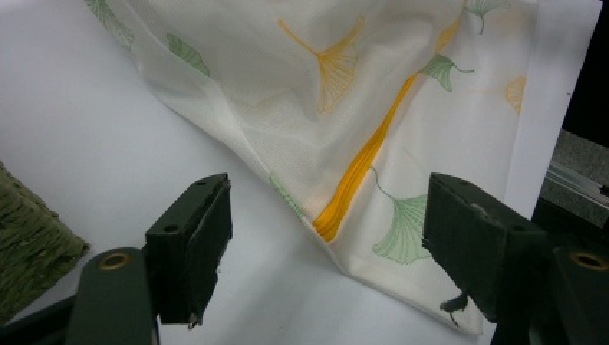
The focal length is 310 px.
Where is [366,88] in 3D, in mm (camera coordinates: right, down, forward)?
(42, -56, 208)

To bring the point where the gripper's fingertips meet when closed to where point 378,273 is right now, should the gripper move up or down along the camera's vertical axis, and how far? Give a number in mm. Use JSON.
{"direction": "down", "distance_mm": 42}

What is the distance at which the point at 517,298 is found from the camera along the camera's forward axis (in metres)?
0.068

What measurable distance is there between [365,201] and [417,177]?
0.041 metres

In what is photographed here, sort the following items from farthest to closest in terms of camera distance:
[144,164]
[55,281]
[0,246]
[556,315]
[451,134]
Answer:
[451,134] → [144,164] → [55,281] → [0,246] → [556,315]

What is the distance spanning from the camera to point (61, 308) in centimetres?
6.1

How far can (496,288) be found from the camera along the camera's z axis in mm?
69

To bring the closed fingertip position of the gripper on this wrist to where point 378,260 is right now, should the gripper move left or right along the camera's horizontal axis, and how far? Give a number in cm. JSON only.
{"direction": "right", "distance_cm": 2.7}

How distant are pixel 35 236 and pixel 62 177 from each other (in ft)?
0.201

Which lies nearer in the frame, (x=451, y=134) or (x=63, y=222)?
(x=63, y=222)

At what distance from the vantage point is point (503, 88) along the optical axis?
0.848 feet

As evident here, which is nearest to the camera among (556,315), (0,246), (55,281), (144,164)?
(556,315)

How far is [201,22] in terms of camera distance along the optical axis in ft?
0.542

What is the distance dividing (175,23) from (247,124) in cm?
6.6

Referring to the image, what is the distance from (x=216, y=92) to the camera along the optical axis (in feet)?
0.642

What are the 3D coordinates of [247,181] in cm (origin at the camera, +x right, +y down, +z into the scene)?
(-3.2, 0.5, 17.6)

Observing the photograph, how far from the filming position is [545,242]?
0.065 metres

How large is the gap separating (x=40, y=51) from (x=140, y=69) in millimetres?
76

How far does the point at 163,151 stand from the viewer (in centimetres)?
18.1

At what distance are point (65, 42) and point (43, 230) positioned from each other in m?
0.181

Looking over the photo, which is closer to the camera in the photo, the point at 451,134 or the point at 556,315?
the point at 556,315

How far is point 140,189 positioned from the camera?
16.5cm

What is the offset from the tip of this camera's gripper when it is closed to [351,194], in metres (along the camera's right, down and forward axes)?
(0.017, 0.005, 0.063)

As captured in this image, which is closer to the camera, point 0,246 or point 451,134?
point 0,246

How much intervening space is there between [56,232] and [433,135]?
0.213 m

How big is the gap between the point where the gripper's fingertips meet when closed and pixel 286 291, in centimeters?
5.9

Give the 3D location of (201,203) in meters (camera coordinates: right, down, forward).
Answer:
(-0.027, 0.008, 0.081)
